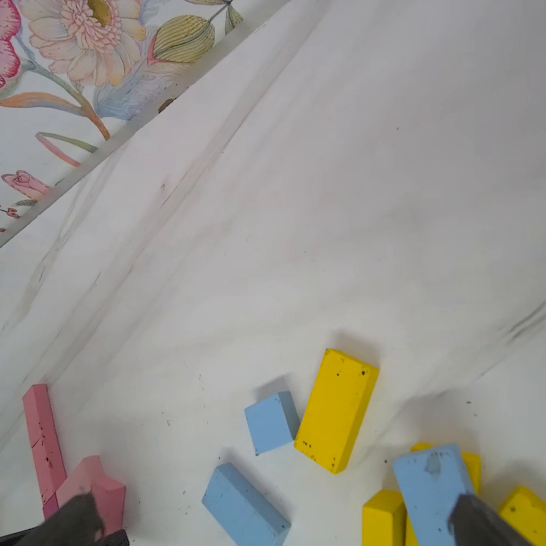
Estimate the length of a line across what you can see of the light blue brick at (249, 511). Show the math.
True size ~ 3.4 cm
Edge pixels: (226, 531), (265, 498)
Apparent size = sqrt((265 - 226)**2 + (531 - 498)**2) = 51 px
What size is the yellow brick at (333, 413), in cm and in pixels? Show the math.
True size ~ 6.1 cm
Edge pixels: (317, 463), (353, 358)
Apparent size = sqrt((353 - 317)**2 + (463 - 358)**2) = 111 px
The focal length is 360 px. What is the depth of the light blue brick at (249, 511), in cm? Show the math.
Distance = focal length * true size / apparent size = 360 * 3.4 / 51 = 24.0 cm
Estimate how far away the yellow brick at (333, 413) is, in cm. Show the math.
Distance = focal length * true size / apparent size = 360 * 6.1 / 111 = 19.8 cm
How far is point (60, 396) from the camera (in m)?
0.41
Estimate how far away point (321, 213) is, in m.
0.25
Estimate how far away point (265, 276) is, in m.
0.27
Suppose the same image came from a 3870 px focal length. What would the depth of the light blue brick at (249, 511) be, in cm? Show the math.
Distance = focal length * true size / apparent size = 3870 * 3.4 / 51 = 258.0 cm
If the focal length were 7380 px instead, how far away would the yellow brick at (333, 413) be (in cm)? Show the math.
Distance = focal length * true size / apparent size = 7380 * 6.1 / 111 = 405.6 cm
